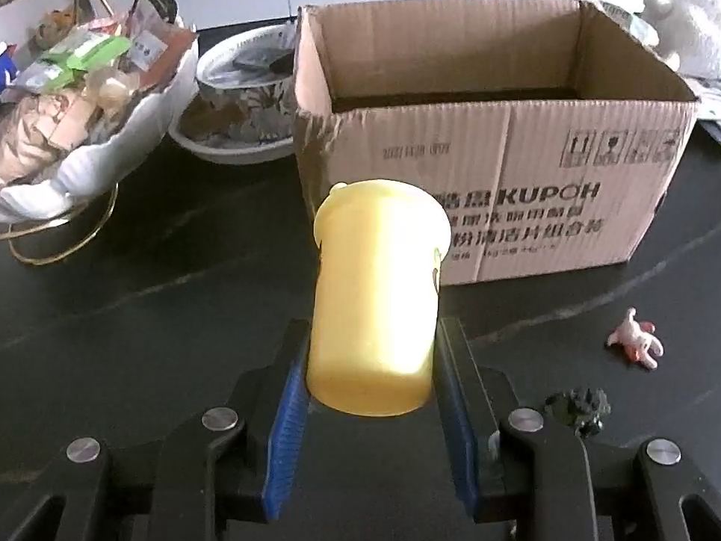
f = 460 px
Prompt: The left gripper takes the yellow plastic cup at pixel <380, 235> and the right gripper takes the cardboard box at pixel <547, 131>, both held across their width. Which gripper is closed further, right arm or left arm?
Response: Left arm

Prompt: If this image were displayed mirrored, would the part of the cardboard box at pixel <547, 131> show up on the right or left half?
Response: Left

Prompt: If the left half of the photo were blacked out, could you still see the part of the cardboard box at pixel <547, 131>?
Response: Yes

